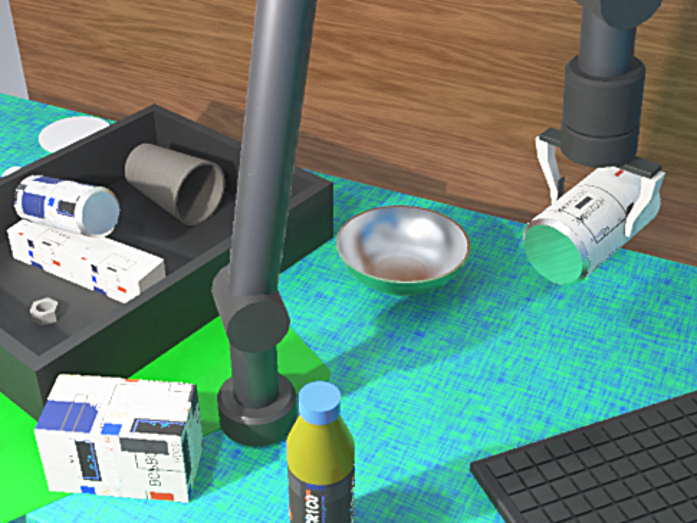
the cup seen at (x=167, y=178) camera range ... 1.100m
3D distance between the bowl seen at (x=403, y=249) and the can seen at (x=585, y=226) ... 0.304m
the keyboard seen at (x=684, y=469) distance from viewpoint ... 0.834m
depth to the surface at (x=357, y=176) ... 1.359m
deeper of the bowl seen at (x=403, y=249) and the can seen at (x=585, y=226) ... the bowl
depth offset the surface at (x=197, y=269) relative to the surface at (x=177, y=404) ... 0.150m
